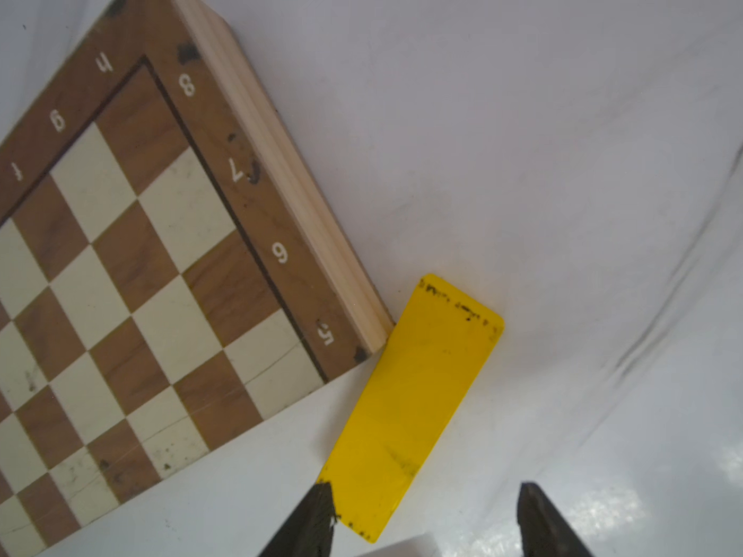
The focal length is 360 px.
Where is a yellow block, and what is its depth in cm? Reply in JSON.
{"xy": [446, 334], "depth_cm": 11.6}
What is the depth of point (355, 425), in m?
0.124
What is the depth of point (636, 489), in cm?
11.9
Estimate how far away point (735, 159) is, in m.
0.100
